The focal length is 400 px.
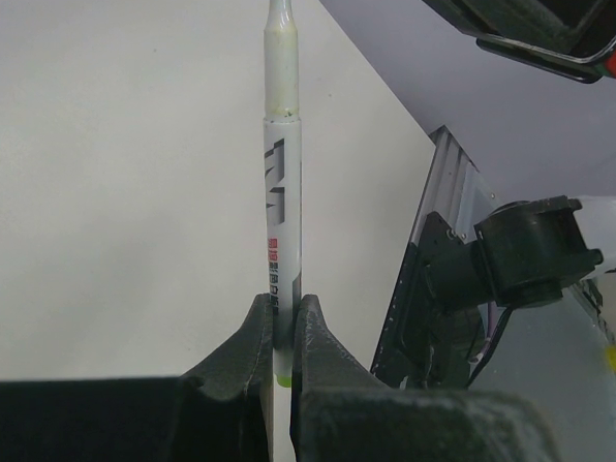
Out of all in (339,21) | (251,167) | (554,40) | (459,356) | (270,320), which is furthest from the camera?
(339,21)

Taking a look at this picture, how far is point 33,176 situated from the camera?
8.74 inches

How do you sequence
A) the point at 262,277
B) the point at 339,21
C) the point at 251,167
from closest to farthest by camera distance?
the point at 262,277, the point at 251,167, the point at 339,21

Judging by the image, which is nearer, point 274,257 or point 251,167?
point 274,257

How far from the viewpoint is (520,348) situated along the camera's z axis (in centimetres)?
52.8

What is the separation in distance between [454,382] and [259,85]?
1.137 feet

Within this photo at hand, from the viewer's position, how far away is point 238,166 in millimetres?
324

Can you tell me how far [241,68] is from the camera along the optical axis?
1.218ft

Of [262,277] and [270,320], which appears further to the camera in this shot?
[262,277]

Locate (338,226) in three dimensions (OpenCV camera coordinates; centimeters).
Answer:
(2.9, -0.4, 37.9)

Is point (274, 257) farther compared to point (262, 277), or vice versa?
point (262, 277)

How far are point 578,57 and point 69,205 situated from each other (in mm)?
243

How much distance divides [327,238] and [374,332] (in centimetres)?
9.4

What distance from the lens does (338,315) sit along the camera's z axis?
337 mm

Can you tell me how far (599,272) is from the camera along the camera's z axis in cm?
32.1

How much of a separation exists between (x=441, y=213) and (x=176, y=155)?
35.3 centimetres

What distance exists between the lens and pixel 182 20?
343mm

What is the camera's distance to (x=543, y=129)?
57.3 cm

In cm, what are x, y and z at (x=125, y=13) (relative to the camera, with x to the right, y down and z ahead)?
(-13.9, -16.5, 30.6)

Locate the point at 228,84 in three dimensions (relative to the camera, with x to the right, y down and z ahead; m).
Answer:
(-0.069, -0.128, 0.353)

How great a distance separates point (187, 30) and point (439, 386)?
0.393m

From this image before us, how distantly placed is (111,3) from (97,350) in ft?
0.828

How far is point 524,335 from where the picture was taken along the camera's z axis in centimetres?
55.0
